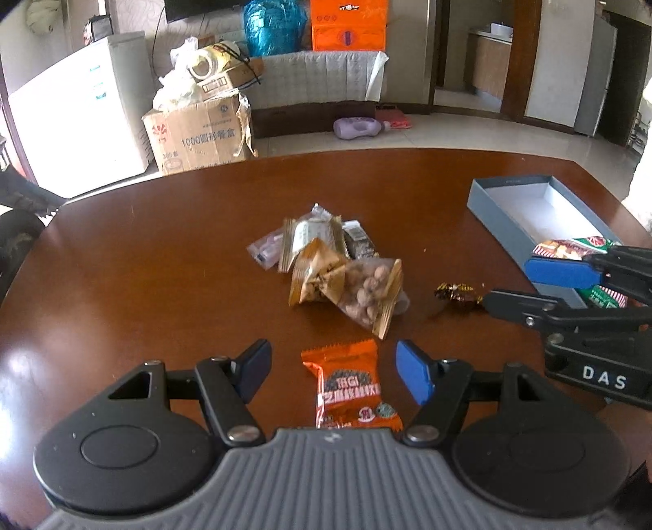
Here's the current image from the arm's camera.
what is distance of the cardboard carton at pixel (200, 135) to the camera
122 cm
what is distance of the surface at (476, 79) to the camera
261 cm
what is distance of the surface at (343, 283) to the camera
23 cm
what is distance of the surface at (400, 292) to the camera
25 cm
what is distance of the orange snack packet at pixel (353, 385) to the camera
19 cm
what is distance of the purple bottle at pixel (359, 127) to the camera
156 cm
